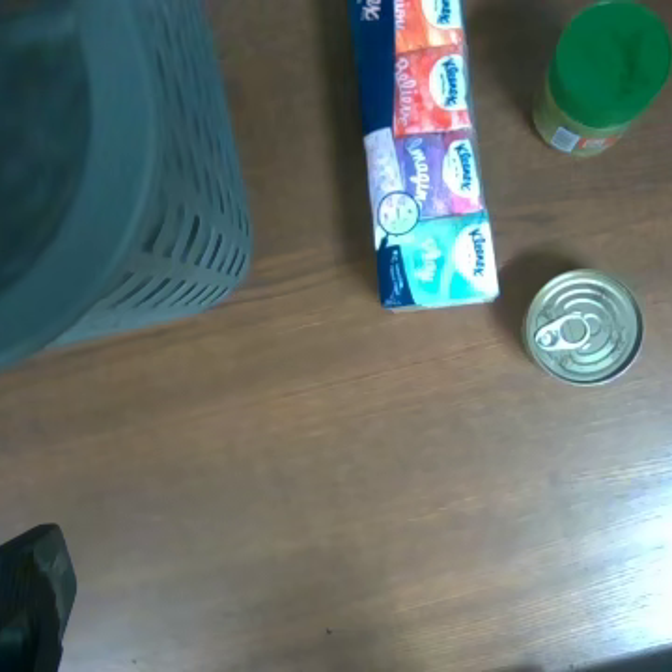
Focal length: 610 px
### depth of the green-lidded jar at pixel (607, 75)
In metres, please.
0.348 metres.

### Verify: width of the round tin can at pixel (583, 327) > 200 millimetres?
No.

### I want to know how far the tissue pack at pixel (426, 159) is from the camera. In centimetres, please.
37.8 centimetres.

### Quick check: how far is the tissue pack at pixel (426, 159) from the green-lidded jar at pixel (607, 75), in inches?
4.5 inches.

